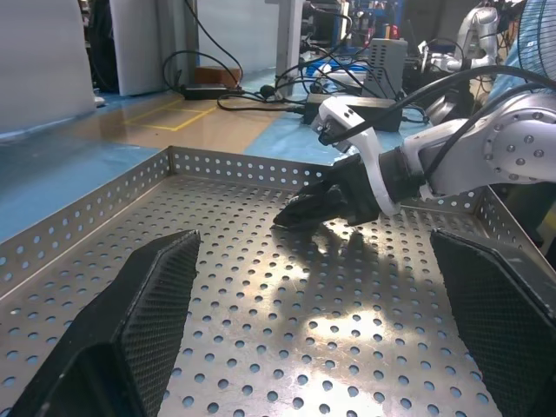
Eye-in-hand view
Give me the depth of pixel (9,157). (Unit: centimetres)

approximately 49.2 cm

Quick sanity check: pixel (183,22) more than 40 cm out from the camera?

yes

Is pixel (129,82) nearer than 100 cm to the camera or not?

yes

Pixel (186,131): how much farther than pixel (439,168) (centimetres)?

approximately 34.2 cm

